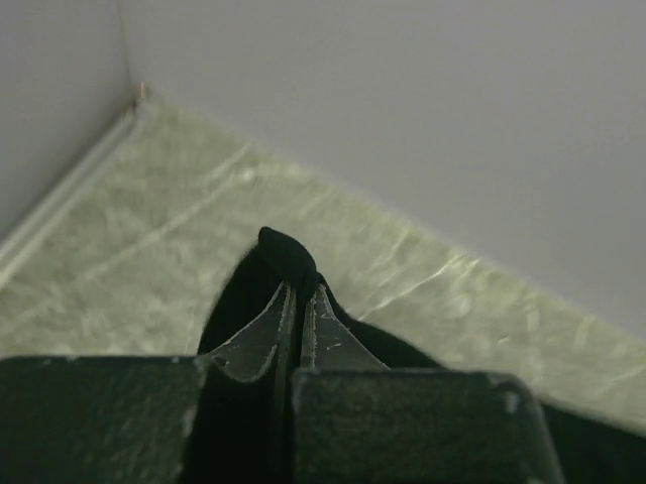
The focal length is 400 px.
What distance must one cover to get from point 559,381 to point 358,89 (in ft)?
1.375

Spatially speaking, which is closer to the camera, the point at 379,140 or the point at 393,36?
the point at 393,36

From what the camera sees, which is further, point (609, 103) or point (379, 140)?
point (379, 140)

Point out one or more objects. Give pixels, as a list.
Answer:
- black cloth (263,264)

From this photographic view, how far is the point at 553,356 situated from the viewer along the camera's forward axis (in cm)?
49.1

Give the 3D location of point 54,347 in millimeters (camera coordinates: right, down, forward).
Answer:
(-236, 91, 345)

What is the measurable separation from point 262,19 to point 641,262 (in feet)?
1.564

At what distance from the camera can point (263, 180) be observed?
48.3 centimetres

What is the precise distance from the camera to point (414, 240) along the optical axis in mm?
509

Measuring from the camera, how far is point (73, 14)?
36.3 cm

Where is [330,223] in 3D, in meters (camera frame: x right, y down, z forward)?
(0.011, -0.026, 0.484)

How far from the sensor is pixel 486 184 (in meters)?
0.428

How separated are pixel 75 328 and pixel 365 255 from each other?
1.016 feet

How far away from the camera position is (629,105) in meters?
0.312

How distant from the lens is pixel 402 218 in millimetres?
517

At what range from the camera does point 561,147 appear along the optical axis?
36.2 centimetres

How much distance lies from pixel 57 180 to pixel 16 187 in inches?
1.54

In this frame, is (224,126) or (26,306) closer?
(26,306)
